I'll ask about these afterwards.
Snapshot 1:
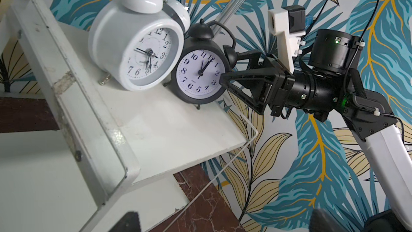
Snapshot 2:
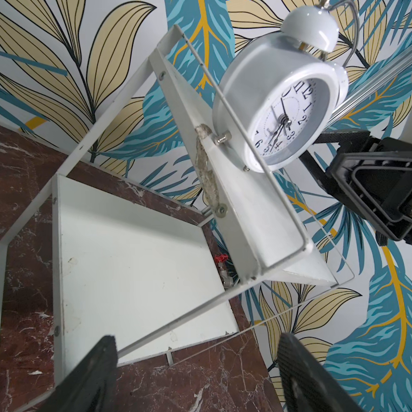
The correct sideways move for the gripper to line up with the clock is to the right.
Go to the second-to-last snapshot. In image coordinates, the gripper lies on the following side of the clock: right.
